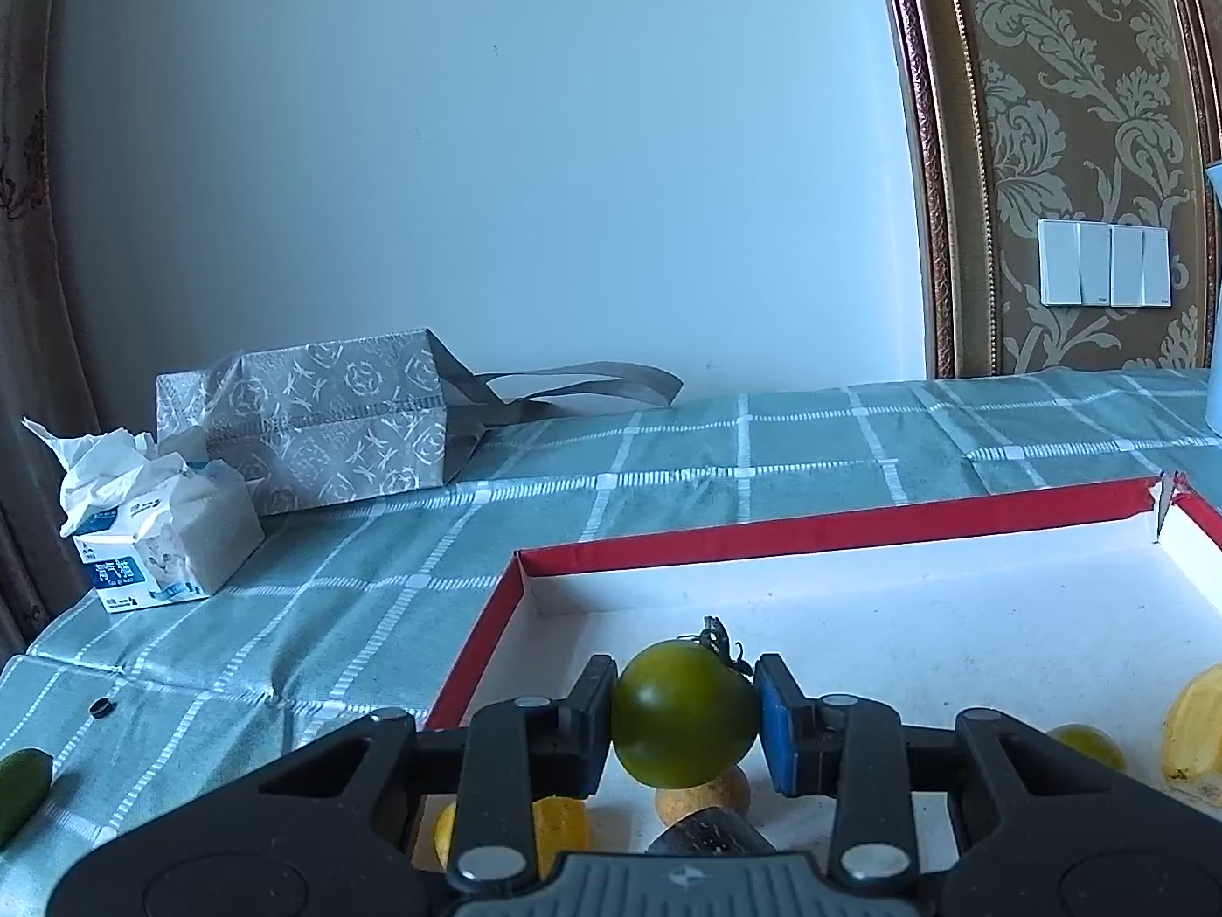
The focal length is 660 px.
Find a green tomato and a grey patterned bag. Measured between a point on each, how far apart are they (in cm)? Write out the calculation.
Green tomato: at (684, 715), depth ≈ 12.6 cm
Grey patterned bag: at (321, 422), depth ≈ 45.0 cm
Gap in the image plane ≈ 30.5 cm
Depth gap = 45.0 − 12.6 = 32.4 cm
Total distance = √(gap in the image plane² + depth gap²) = √(30.5² + 32.4²) = 44.5 cm
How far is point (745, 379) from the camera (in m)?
0.703
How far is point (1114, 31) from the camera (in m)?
0.437
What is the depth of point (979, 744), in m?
0.082
